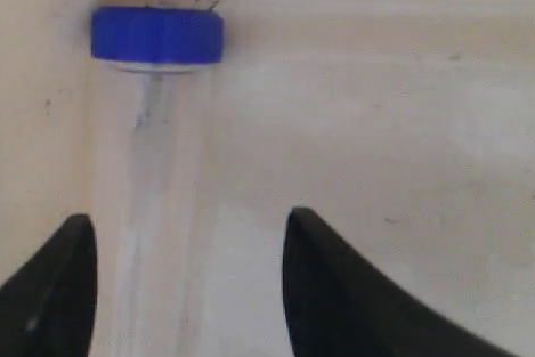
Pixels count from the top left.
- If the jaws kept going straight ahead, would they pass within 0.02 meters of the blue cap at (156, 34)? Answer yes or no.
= no
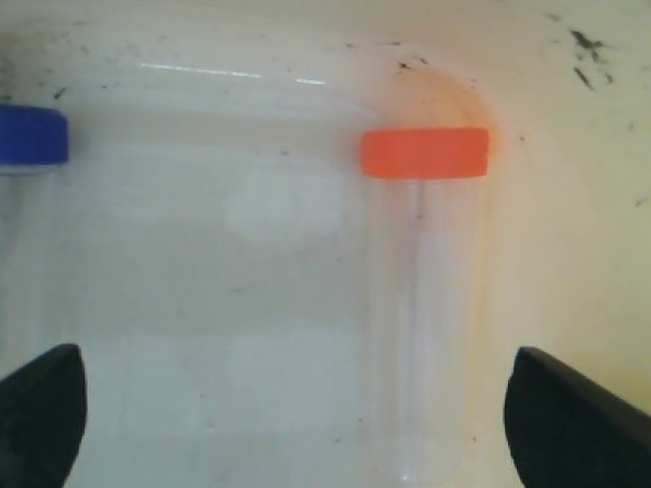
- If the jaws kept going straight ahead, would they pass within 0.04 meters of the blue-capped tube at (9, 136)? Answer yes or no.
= no
